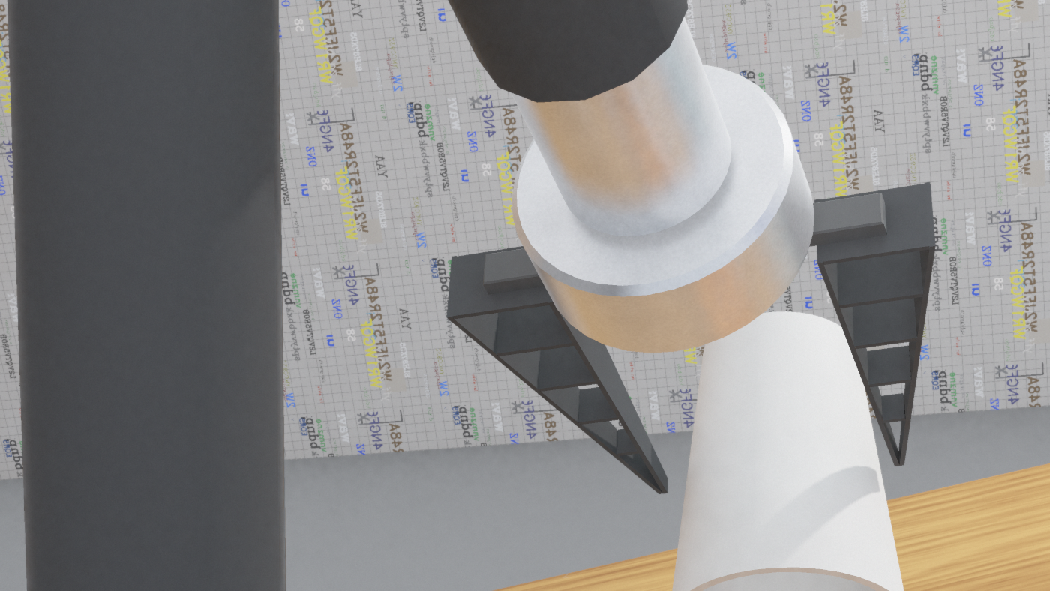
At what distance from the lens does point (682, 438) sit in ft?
11.132

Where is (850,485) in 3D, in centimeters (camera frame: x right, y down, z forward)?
(10.0, 5.8, 63.3)

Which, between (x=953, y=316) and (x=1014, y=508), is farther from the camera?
(x=953, y=316)

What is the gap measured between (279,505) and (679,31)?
0.150m

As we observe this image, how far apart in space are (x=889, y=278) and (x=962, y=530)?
49.0 centimetres

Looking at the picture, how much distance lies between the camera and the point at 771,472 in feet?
2.070

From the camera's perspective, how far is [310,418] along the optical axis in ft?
11.420

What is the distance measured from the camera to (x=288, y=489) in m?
3.401

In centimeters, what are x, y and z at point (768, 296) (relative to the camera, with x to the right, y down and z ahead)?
(6.3, 0.0, 53.2)

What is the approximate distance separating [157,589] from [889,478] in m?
2.840

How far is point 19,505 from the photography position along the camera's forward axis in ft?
11.400

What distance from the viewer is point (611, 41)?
46.2cm

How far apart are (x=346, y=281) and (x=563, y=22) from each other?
9.667 feet

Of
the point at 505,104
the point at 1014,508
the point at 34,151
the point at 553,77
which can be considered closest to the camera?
the point at 34,151

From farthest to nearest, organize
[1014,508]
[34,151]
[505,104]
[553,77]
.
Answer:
[505,104], [1014,508], [553,77], [34,151]

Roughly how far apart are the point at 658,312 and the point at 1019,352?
2.886 meters

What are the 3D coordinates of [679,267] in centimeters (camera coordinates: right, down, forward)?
(3.9, -0.7, 51.5)

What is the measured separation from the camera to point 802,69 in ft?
10.425

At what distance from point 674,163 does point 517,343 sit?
108 mm

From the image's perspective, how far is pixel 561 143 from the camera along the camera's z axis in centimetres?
49.7

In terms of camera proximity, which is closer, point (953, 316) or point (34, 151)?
point (34, 151)

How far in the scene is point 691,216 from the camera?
523 millimetres
